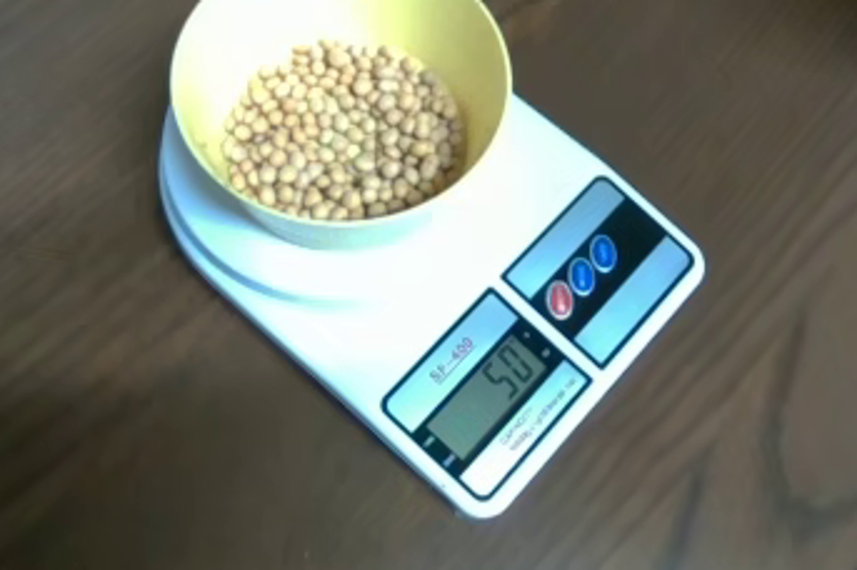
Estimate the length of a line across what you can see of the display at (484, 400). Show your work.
Physical size ≈ 4.9 cm
Endpoints: (446, 442), (530, 353)
Apparent size = √((530 - 446)² + (442 - 353)²) = 122 px
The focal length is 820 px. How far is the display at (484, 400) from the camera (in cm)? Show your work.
Depth = focal length · physical size / apparent size = 820 · 4.9 / 122 = 32.9 cm
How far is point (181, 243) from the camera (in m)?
0.325
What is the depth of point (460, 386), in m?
0.313
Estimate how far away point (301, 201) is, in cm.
30.3
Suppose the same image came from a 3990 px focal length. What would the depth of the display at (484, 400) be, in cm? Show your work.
Depth = focal length · physical size / apparent size = 3990 · 4.9 / 122 = 160.3 cm
